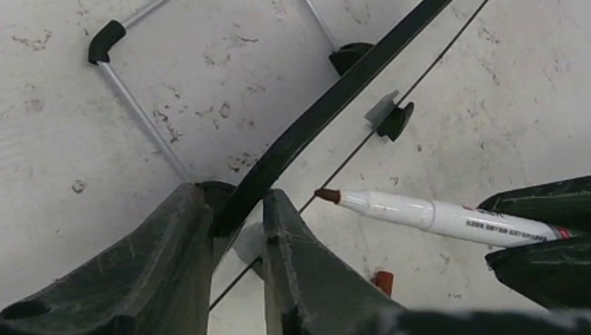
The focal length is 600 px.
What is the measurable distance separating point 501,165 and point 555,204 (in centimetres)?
33.7

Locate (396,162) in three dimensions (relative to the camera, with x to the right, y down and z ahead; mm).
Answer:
(72, -4, 442)

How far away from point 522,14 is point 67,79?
434 mm

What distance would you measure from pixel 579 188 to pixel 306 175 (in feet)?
0.69

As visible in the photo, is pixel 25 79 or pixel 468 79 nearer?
pixel 25 79

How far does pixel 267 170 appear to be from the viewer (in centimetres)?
13.1

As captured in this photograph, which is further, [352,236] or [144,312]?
[352,236]

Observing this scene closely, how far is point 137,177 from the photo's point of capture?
12.54 inches

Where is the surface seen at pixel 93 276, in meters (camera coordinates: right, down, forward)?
(-0.030, 0.016, 0.087)

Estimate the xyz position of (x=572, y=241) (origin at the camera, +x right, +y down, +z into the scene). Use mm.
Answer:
(82, 22, 186)

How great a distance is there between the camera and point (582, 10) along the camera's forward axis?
0.64 meters

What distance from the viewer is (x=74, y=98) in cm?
30.0

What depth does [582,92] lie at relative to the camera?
2.016 ft

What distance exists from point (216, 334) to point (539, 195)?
0.21 m

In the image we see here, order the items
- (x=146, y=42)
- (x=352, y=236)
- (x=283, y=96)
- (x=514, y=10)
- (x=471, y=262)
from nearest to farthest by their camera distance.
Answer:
(x=146, y=42)
(x=283, y=96)
(x=352, y=236)
(x=471, y=262)
(x=514, y=10)

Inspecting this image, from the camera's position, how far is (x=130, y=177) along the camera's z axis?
31.6 cm

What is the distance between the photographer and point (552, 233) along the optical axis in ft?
0.63

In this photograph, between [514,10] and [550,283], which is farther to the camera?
[514,10]

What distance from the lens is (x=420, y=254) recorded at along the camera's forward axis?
44.9cm

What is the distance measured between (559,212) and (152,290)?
155 millimetres

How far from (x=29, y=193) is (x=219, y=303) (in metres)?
0.12

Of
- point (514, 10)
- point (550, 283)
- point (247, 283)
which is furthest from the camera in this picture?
point (514, 10)

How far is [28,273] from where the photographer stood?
0.919 feet
